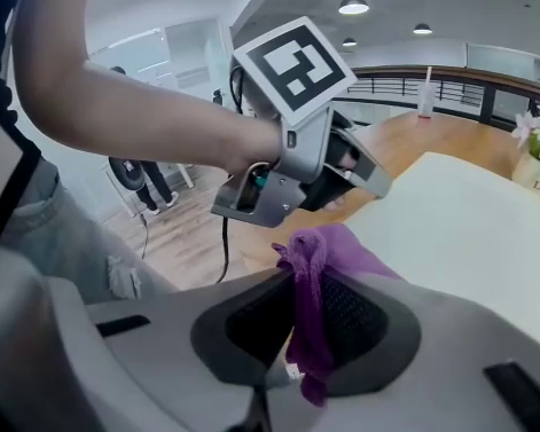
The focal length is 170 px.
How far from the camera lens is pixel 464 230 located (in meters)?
0.105

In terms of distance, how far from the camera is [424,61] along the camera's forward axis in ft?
8.165

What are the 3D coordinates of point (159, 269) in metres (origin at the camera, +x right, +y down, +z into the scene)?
(-1.030, 0.517, 1.560)

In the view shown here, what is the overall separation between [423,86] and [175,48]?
435.9cm

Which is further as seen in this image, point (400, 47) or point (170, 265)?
point (400, 47)

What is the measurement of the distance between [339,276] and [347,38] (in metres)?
7.312

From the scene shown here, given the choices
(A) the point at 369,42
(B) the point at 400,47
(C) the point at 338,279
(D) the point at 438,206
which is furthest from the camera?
(A) the point at 369,42

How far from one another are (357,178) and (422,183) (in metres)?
0.117

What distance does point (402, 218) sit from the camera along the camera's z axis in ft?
0.475

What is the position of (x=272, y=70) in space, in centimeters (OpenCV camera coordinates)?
(-0.3, -9.1, 8.9)

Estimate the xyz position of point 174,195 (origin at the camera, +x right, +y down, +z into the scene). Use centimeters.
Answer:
(-139.3, -26.2, 247.4)

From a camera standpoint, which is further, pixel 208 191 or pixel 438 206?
pixel 208 191

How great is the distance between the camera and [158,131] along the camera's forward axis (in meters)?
0.125

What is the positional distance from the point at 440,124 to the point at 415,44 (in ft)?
19.376

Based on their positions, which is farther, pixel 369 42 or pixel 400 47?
pixel 369 42

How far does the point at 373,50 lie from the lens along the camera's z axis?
3.420 metres

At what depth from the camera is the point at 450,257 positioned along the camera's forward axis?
99 millimetres

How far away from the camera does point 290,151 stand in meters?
0.108

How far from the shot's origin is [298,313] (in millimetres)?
108

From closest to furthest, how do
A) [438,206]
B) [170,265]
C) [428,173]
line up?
[438,206] → [428,173] → [170,265]

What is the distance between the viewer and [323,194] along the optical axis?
0.182 m

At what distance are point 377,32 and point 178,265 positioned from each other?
729.3 centimetres

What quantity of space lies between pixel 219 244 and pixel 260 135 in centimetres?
157.3
